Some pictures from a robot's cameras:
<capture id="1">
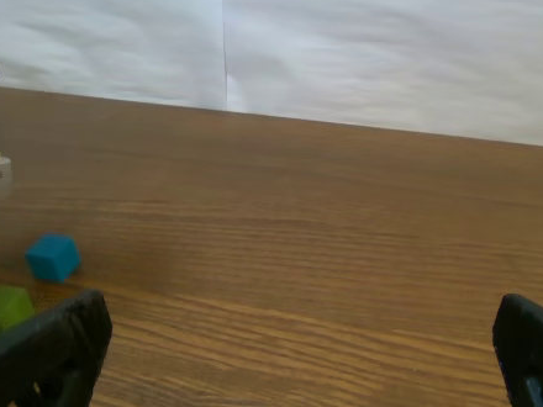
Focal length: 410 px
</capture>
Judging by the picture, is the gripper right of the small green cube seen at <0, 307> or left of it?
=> Right
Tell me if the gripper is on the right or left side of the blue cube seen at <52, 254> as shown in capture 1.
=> Right
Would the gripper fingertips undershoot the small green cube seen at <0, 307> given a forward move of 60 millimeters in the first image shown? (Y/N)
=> Y
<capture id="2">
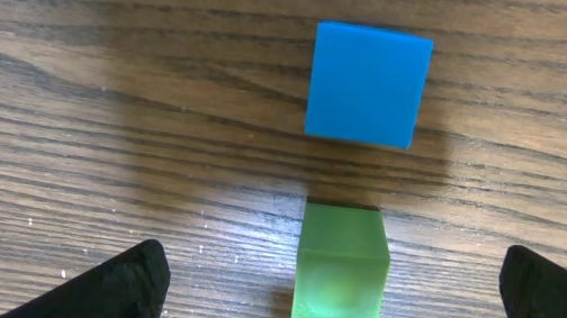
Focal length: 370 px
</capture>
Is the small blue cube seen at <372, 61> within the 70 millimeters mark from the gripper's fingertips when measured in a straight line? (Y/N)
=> Y
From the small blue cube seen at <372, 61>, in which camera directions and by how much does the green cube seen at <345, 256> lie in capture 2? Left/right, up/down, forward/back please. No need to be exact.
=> Left by 6 millimeters, down by 50 millimeters and forward by 16 millimeters
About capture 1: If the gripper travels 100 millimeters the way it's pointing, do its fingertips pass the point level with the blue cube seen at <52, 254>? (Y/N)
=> N
